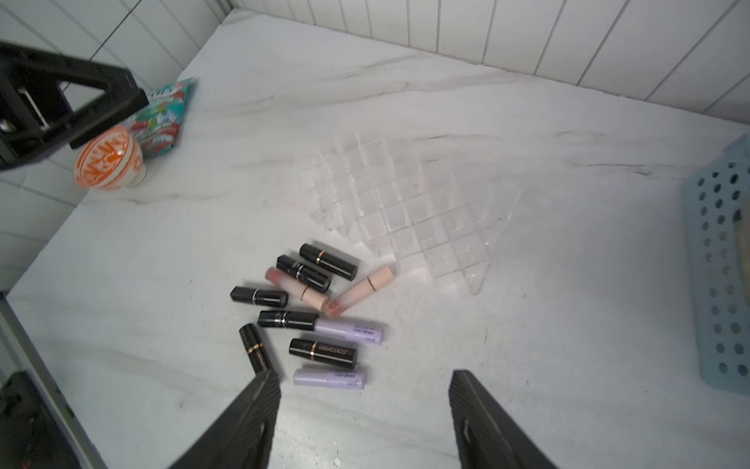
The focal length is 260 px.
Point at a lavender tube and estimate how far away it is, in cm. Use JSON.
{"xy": [324, 378], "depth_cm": 29.8}
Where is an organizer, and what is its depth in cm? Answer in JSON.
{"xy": [425, 210], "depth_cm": 34.5}
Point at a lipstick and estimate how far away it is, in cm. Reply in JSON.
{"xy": [290, 319], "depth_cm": 32.2}
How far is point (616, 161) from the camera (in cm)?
31.1
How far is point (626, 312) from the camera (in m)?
0.26
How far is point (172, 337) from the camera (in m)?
0.37
